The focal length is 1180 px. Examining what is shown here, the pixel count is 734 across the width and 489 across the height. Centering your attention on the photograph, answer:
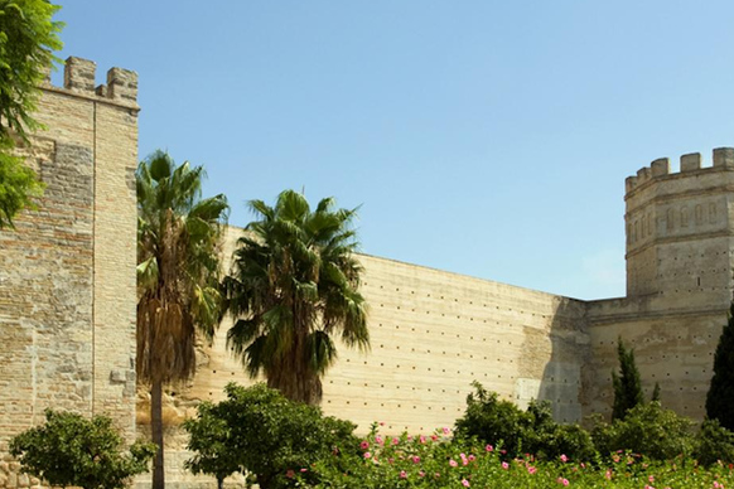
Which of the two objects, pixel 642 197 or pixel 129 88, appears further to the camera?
pixel 642 197

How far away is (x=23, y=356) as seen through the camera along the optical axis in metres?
16.9

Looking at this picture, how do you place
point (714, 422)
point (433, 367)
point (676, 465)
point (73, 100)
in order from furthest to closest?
1. point (433, 367)
2. point (714, 422)
3. point (73, 100)
4. point (676, 465)

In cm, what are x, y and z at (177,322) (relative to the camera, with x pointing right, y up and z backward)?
(-328, -134, -2045)

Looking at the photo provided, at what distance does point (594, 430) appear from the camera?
82.0 feet

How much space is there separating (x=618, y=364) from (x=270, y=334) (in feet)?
53.3

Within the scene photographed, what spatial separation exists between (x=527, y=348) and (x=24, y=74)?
2447cm

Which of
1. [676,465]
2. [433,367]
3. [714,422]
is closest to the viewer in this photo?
[676,465]

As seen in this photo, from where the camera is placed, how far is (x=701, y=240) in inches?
1301

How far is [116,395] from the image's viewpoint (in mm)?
17816

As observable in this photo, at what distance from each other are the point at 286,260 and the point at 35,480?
626cm

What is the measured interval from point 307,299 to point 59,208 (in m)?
5.11

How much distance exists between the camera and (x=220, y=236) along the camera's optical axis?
70.9 ft

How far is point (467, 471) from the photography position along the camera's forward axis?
37.0ft

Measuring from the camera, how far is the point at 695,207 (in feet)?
109

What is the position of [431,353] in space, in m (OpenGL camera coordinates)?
(1.65, -2.78, -30.13)

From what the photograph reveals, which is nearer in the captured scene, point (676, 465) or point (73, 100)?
point (676, 465)

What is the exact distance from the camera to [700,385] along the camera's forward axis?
3230 centimetres

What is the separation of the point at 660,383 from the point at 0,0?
86.5 feet

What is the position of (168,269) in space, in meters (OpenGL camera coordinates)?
(-3.45, -0.43, -20.57)

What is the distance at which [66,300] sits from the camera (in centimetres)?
1749

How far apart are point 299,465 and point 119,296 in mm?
4677

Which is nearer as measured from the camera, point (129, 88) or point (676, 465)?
point (676, 465)
